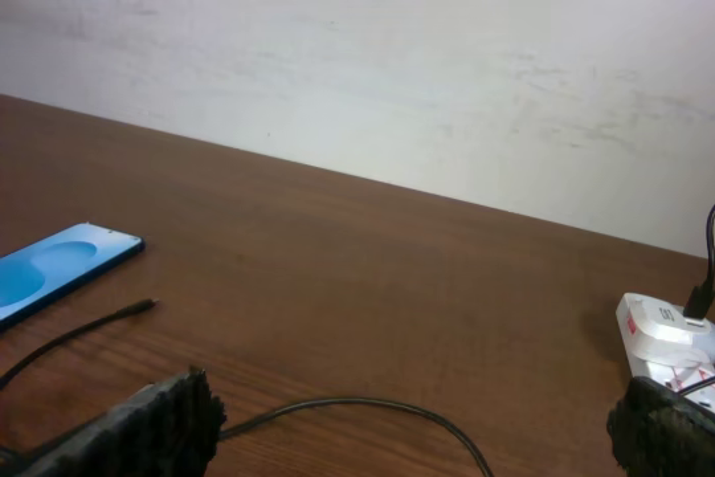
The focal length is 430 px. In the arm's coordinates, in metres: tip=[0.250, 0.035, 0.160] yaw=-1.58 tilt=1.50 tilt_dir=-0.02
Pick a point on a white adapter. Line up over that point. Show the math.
White adapter: at (671, 342)
Spot straight below the gripper: below the picture
Gap right in the picture ≈ 0.216 m
Gap up in the picture ≈ 0.186 m
Picture right, in the arm's axes = (cos(yaw), sin(yaw)) = (cos(-1.58), sin(-1.58)) = (-0.009, -1.000)
Picture up, in the arm's axes = (-sin(yaw), cos(yaw)) = (1.000, -0.009)
Move = gap right * picture right + gap up * picture up = 0.216 * (-0.009, -1.000) + 0.186 * (1.000, -0.009) = (0.184, -0.218) m
New position = tip + move = (0.250, 0.035) + (0.184, -0.218) = (0.434, -0.183) m
Length of the move = sqrt(0.184^2 + (-0.218)^2) = 0.285 m
Lined up before the move (within 0.02 m)? 0.285 >= 0.02, so no
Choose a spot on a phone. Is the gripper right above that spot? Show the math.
Phone: at (45, 270)
Spot straight below the gripper: below the picture
Gap right in the picture ≈ -0.287 m
Gap up in the picture ≈ 0.226 m
Picture right, in the arm's axes = (cos(yaw), sin(yaw)) = (cos(-1.58), sin(-1.58)) = (-0.009, -1.000)
Picture up, in the arm's axes = (-sin(yaw), cos(yaw)) = (1.000, -0.009)
Move = gap right * picture right + gap up * picture up = -0.287 * (-0.009, -1.000) + 0.226 * (1.000, -0.009) = (0.229, 0.285) m
New position = tip + move = (0.250, 0.035) + (0.229, 0.285) = (0.479, 0.320) m
Length of the move = sqrt(0.229^2 + 0.285^2) = 0.366 m
Lined up (within 0.02 m)? 0.366 >= 0.02, so no
